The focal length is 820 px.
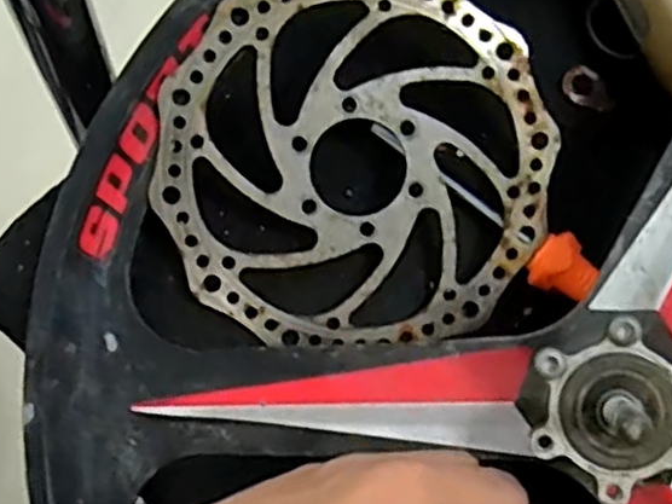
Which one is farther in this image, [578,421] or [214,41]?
[214,41]

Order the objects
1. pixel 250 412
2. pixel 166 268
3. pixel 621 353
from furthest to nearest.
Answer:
pixel 166 268 → pixel 250 412 → pixel 621 353

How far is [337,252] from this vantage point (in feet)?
1.038

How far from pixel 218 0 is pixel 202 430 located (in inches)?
6.29

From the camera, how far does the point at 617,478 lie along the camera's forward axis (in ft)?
0.794

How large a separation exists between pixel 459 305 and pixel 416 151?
0.063 m

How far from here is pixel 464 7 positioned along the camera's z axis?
1.003 ft

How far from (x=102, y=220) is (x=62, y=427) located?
0.079 m

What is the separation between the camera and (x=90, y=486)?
0.310 metres

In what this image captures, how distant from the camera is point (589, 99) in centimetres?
34.6

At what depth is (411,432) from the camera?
287 millimetres

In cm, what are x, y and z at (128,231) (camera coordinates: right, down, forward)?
(-7.9, -0.8, 31.4)

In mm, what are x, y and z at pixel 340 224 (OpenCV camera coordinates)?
(2, -11, 315)

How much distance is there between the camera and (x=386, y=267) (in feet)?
1.047

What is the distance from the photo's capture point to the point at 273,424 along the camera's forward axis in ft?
0.968

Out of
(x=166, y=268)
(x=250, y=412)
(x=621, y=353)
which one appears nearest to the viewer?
(x=621, y=353)

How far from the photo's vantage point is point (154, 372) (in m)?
0.310

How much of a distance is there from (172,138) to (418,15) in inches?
4.10

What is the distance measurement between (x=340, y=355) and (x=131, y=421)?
8.3 cm

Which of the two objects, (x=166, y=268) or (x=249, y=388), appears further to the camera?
(x=166, y=268)

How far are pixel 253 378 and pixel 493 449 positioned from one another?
89 mm

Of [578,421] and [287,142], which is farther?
[287,142]

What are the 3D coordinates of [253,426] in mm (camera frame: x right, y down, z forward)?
(-30, 63, 299)
